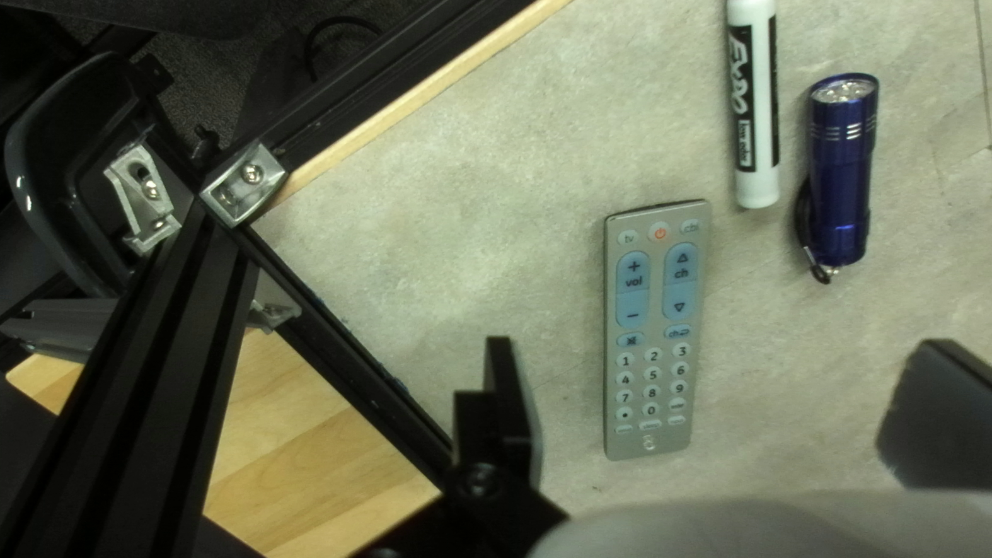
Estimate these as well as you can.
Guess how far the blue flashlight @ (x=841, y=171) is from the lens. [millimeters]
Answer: 294
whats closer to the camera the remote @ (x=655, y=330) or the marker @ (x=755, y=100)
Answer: marker
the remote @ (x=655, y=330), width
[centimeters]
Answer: 4.8
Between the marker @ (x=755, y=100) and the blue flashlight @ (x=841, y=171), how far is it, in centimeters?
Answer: 5.5
